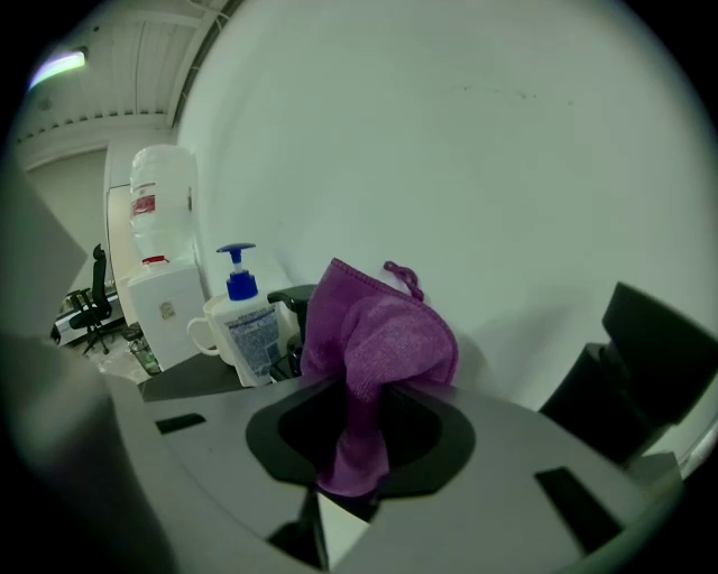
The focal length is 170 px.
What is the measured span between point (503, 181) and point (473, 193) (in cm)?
1.8

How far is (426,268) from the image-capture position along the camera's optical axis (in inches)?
4.14

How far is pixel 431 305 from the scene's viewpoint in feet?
0.362

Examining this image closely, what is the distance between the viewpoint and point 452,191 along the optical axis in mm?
83

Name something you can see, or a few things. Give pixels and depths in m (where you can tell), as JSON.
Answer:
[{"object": "black tap", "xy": [283, 299]}, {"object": "cloth", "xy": [381, 331], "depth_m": 0.090}, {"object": "dispenser", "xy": [241, 320], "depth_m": 0.153}]

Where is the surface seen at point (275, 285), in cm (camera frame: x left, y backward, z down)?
(11.5, -21.2, -0.1)

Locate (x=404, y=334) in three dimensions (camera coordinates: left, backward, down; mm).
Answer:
(-23, -87, 26)

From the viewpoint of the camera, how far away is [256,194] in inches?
7.33

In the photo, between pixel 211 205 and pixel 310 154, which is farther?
pixel 211 205

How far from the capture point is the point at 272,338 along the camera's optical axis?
7.26 inches

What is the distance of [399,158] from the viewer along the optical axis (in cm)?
9.2

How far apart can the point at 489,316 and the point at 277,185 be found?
228 mm

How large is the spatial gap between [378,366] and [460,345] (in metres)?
0.066

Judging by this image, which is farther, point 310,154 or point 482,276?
point 310,154

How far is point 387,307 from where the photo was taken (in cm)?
9.7

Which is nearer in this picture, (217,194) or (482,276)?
(482,276)

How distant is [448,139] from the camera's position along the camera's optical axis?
73 mm

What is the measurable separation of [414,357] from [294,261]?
0.498 ft
